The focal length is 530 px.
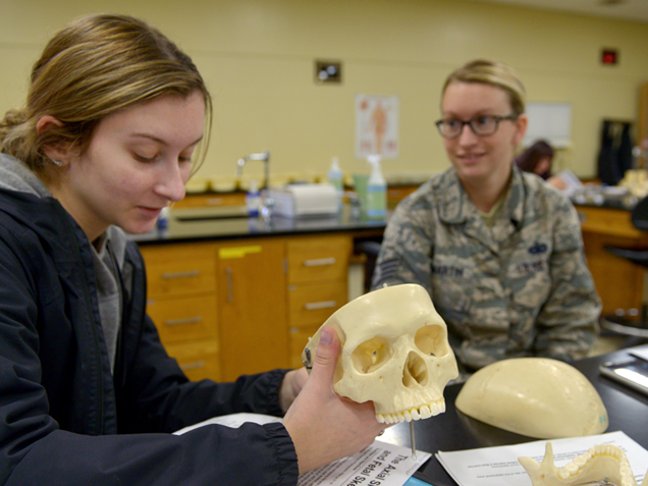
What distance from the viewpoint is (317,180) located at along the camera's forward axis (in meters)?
6.62

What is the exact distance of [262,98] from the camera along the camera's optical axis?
6.34m

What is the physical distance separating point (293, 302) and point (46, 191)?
209cm

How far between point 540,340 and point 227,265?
162cm

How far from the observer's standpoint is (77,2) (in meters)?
5.54

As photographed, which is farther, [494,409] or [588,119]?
[588,119]

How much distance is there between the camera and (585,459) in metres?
0.72

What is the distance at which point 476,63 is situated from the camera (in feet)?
5.48

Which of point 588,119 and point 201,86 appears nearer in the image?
point 201,86

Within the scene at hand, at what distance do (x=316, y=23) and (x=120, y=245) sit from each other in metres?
5.99

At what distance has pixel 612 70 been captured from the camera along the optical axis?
834cm

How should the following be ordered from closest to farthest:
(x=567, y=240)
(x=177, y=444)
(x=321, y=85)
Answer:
1. (x=177, y=444)
2. (x=567, y=240)
3. (x=321, y=85)

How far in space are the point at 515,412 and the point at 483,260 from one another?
0.79 meters

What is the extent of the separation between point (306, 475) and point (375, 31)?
6801 millimetres

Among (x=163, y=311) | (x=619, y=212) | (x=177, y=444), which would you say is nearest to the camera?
(x=177, y=444)

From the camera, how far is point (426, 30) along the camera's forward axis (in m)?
7.06

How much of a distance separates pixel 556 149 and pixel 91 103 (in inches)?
293

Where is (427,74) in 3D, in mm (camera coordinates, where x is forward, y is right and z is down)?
(7163, 1401, -2277)

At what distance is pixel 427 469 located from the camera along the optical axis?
80cm

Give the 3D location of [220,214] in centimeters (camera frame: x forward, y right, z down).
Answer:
(369, -72, -20)

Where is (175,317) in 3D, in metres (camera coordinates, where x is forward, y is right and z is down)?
(2.69, -0.76, 0.38)

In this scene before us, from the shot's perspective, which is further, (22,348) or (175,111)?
(175,111)

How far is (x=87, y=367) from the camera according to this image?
85 cm
